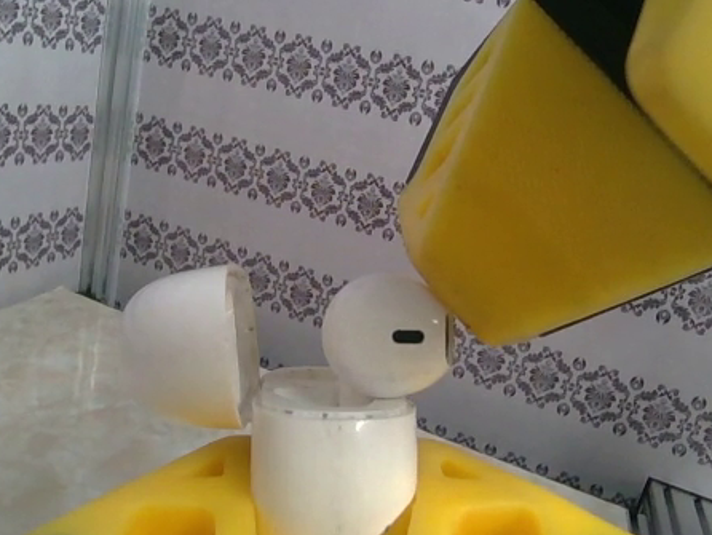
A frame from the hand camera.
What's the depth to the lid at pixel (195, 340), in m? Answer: 0.071 metres
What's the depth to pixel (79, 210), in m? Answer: 0.810 metres
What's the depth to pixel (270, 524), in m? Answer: 0.070 metres
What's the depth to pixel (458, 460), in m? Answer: 0.082 metres
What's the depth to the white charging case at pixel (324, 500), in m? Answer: 0.068 metres
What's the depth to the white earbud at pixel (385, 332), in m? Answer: 0.078 metres
